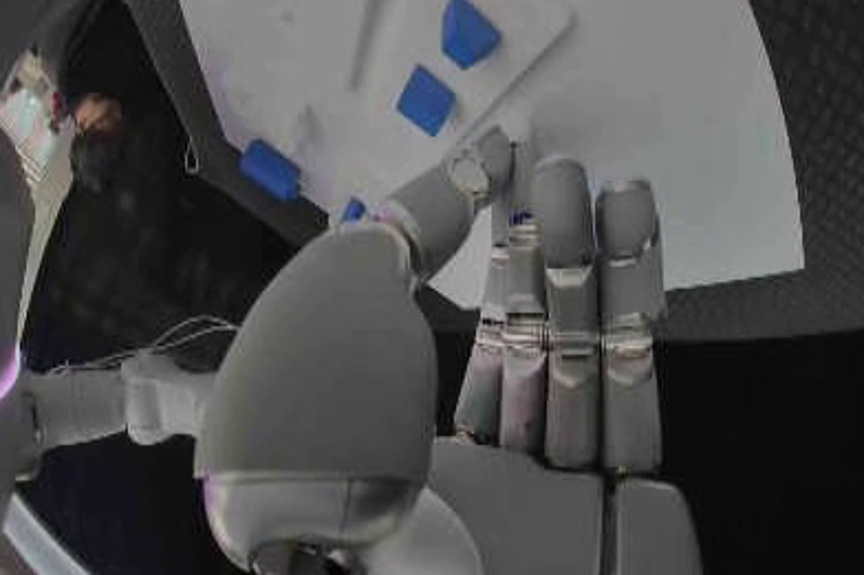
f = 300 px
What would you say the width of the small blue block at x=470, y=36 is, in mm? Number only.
19

